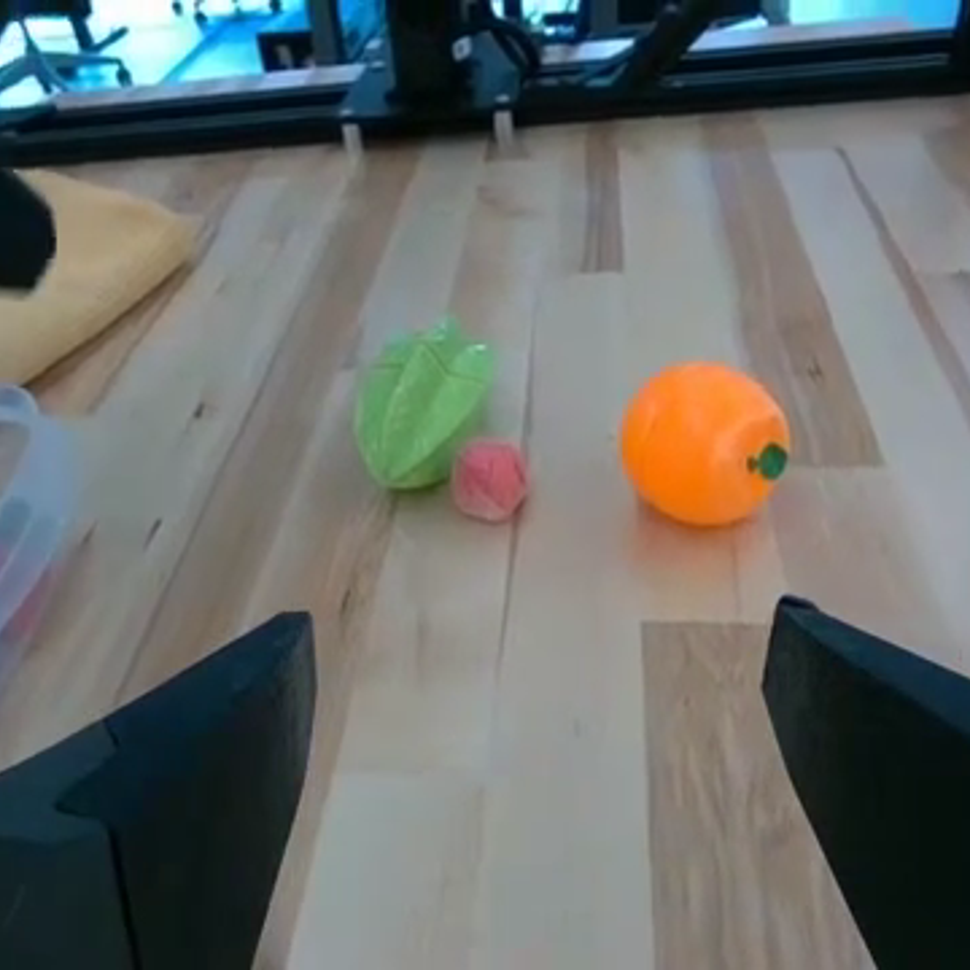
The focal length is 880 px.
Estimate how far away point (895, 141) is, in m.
0.54
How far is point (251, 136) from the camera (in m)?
0.66
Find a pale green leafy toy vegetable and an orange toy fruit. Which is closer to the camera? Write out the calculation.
Pale green leafy toy vegetable: pixel (429, 378), depth ≈ 33.4 cm
Orange toy fruit: pixel (704, 440), depth ≈ 28.3 cm
Depths: 28.3 < 33.4
Closer: orange toy fruit
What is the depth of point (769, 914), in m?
0.21
